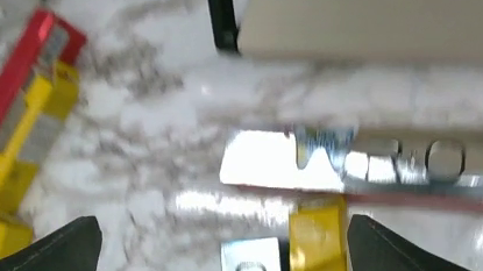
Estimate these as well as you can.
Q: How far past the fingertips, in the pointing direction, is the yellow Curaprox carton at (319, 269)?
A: 6.7cm.
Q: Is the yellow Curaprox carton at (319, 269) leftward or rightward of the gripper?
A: Right.
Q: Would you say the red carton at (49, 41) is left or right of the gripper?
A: Left.
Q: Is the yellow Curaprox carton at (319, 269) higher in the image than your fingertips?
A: No.
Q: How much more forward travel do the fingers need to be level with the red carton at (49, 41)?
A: 33.1cm.
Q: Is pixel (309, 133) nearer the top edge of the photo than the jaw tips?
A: Yes.
